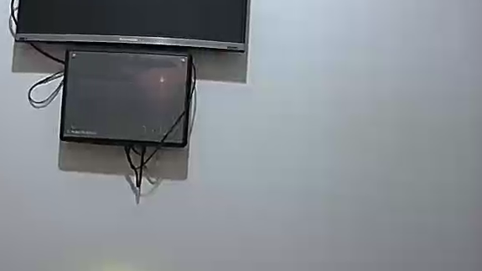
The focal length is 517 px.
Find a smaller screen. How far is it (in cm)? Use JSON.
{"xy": [126, 97], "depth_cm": 154.6}
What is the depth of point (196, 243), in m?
1.69
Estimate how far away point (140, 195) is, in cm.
166.1
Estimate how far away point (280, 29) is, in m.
1.60
